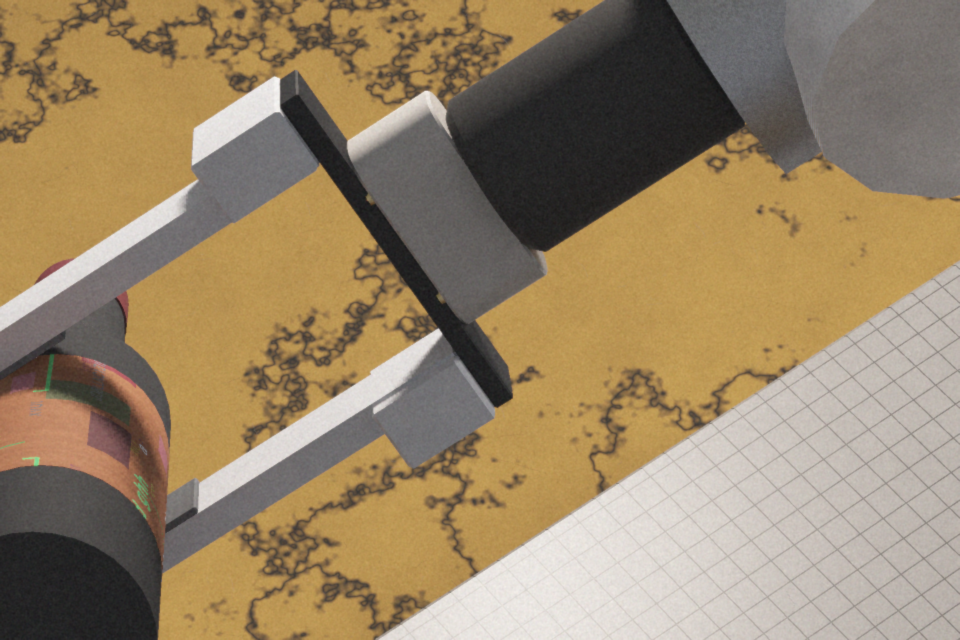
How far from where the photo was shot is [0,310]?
97.8 centimetres

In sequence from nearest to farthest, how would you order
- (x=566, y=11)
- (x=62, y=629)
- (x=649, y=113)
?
1. (x=62, y=629)
2. (x=649, y=113)
3. (x=566, y=11)

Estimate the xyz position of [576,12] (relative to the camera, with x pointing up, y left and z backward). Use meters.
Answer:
(0.212, -0.066, -2.475)

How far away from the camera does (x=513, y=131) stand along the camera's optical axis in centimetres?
93.9

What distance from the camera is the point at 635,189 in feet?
3.123

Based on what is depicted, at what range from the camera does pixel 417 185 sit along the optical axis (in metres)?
0.951

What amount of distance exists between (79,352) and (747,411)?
1.702ft

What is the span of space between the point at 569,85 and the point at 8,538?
0.191 m

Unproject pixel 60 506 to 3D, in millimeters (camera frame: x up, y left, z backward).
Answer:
(-46, 103, -884)

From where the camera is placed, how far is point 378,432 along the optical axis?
97.8 centimetres

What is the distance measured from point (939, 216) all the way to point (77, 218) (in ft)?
1.860

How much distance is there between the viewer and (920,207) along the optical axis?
2.369 metres

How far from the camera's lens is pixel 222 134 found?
0.950m

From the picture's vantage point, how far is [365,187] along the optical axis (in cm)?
95.1

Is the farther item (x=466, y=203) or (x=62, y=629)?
(x=466, y=203)

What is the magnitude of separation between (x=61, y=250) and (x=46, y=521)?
1490mm

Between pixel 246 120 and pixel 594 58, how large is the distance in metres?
0.093

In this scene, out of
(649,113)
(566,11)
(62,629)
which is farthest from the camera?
(566,11)

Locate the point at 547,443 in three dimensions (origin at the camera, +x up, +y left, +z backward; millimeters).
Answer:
(-77, -42, -2256)

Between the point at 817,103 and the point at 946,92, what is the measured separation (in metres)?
0.036

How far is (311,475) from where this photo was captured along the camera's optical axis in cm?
98.2

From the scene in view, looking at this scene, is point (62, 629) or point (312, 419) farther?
point (312, 419)
